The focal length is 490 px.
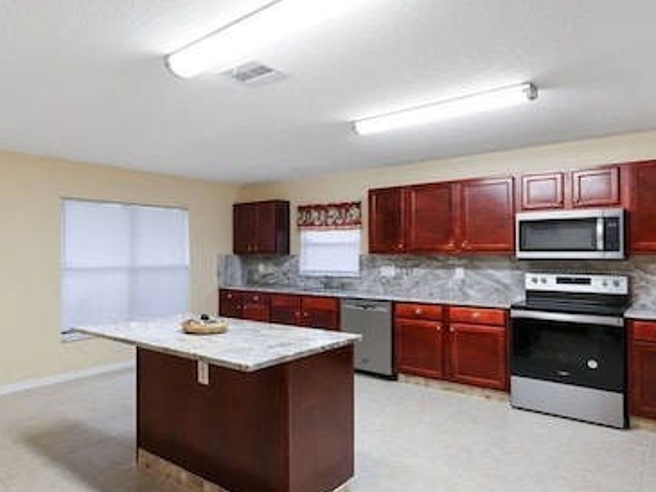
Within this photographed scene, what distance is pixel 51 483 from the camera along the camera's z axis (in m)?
2.57

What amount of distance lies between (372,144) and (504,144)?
1.19 meters

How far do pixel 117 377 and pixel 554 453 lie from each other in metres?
3.93

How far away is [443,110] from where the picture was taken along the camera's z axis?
347 cm

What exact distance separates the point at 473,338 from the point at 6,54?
433 centimetres

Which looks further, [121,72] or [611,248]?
[611,248]

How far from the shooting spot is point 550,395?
4.42m

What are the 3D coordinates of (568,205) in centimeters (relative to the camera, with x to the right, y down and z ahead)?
(198, -34, 467)

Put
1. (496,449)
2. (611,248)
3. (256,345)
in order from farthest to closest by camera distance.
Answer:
(611,248), (496,449), (256,345)

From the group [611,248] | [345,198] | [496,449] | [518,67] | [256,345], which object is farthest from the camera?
[345,198]

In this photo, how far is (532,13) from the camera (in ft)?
7.33

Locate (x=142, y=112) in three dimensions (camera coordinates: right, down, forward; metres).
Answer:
(-1.30, -0.94, 3.24)

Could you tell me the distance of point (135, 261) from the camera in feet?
18.0

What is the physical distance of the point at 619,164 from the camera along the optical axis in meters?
4.51

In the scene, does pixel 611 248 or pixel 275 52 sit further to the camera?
pixel 611 248

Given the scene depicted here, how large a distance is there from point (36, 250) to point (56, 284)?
413mm

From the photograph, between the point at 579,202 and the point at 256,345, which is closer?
the point at 256,345

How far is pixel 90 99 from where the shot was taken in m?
2.91

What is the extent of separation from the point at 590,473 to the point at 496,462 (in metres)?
0.51

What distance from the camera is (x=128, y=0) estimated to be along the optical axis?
1.80 metres

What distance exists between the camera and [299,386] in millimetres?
2376

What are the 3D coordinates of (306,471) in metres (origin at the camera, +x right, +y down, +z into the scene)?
(-0.12, 1.10, 2.40)

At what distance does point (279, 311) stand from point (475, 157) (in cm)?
275
